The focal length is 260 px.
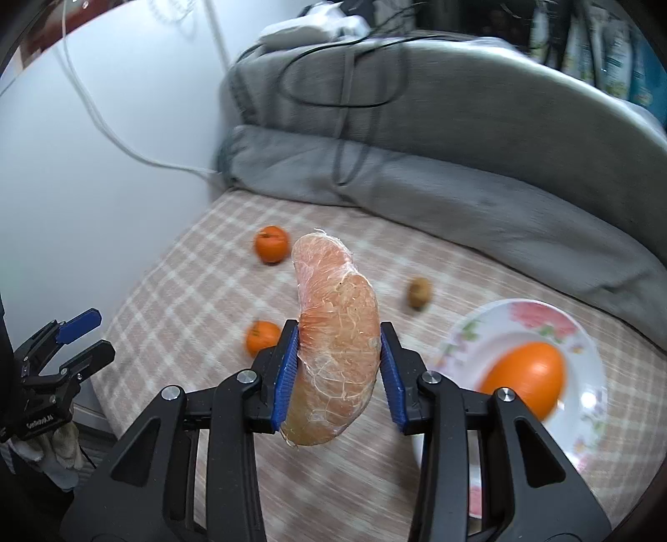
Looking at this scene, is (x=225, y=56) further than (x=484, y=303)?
Yes

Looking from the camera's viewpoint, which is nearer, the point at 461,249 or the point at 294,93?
the point at 461,249

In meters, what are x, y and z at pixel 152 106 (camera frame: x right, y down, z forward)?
(-0.262, -0.224, 0.246)

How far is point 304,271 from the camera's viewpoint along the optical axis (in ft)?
0.412

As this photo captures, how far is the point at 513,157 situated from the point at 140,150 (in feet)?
1.542

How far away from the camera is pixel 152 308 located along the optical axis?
0.271m

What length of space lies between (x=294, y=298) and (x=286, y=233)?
76 mm

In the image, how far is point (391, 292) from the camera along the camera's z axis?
0.798ft

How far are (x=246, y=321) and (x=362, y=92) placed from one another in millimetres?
281

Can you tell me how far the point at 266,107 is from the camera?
334mm

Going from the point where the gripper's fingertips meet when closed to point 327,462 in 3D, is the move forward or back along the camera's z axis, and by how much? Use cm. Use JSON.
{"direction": "forward", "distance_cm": 2.4}

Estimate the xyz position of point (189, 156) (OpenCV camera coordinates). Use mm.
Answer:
(-235, -172, 341)

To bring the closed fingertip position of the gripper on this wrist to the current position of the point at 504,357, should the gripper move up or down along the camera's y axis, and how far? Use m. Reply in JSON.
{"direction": "down", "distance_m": 0.026}

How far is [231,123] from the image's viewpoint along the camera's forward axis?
1.245 feet

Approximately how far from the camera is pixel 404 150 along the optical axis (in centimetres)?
27.8

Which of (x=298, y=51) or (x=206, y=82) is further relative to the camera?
(x=206, y=82)

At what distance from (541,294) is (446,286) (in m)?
0.114

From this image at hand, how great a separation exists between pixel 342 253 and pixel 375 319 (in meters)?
0.037

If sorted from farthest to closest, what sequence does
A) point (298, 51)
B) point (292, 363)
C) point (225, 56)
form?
1. point (225, 56)
2. point (298, 51)
3. point (292, 363)

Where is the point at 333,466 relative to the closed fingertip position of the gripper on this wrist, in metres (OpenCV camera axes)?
(-0.003, 0.119, 0.022)

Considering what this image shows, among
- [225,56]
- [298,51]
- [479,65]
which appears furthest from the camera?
[225,56]

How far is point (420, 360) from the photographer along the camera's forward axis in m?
0.090

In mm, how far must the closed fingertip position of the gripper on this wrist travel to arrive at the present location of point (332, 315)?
27

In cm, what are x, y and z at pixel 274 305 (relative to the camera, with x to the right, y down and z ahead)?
(-6.2, 4.3, 25.4)

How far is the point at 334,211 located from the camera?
32.5 centimetres

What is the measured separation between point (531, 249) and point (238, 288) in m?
0.321

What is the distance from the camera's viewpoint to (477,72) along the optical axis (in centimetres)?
16.0
